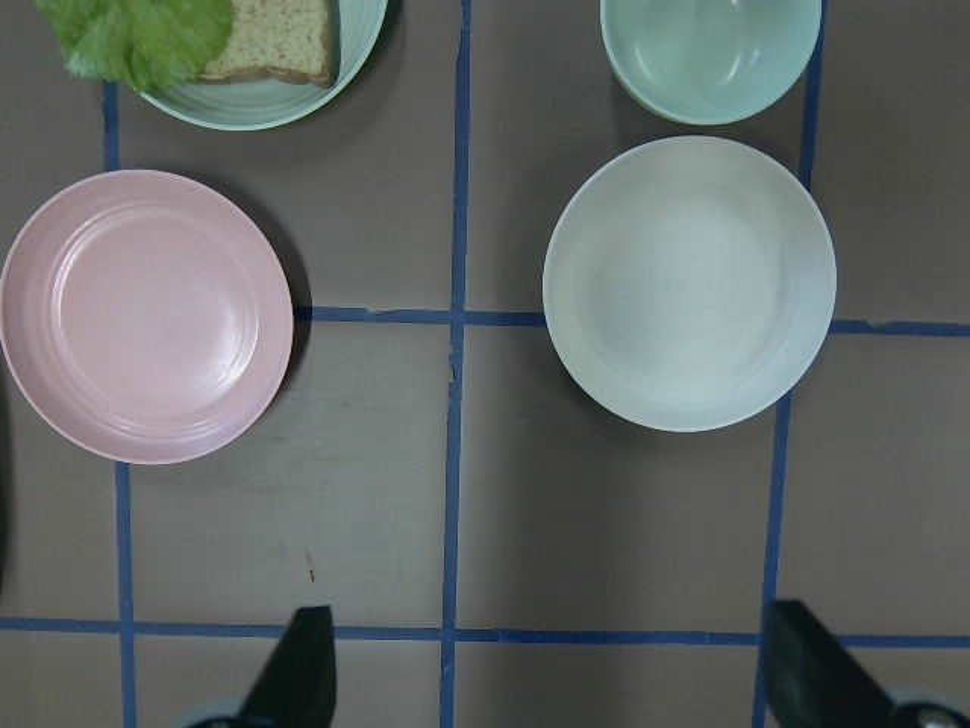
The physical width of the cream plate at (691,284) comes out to 20.1 centimeters.
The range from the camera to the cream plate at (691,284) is 49.9 centimeters.
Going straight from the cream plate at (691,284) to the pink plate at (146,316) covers 38.8 centimeters.
